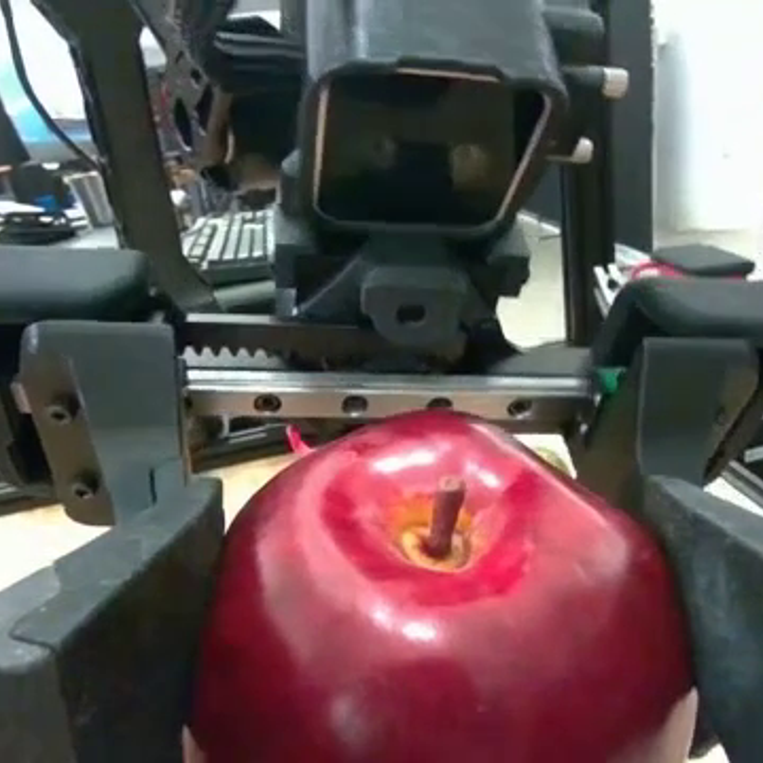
1. Check the distance from my fingertips to the red apple. Round it.
3 cm.
